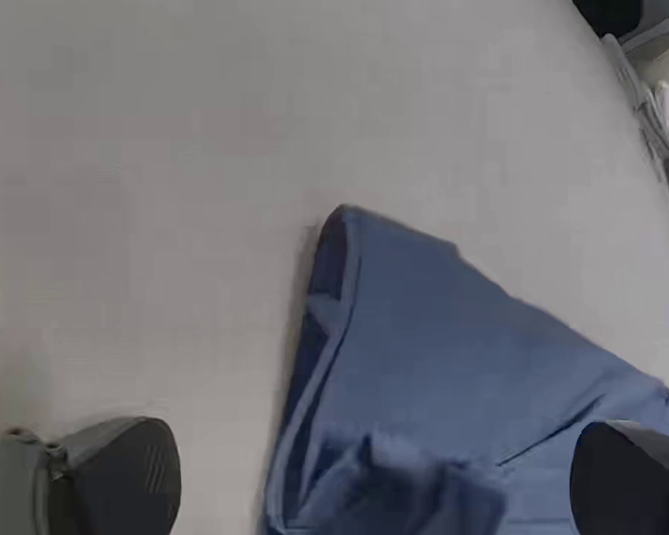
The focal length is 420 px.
The estimated depth of pixel (485, 22) from the camera is 35.4 centimetres.
When pixel (589, 88) and pixel (203, 326) are compared by camera distance, the farther is pixel (589, 88).
Taking depth into account, pixel (485, 22) and pixel (203, 326) are 39.5 centimetres apart.
Of pixel (329, 107) and pixel (182, 131), the one with the larger depth is pixel (329, 107).
Of pixel (221, 262) and pixel (107, 322), the one farther from the camera is pixel (221, 262).
Measured in 3D, the distance from pixel (329, 107) to pixel (107, 322) is 13.6 centimetres.
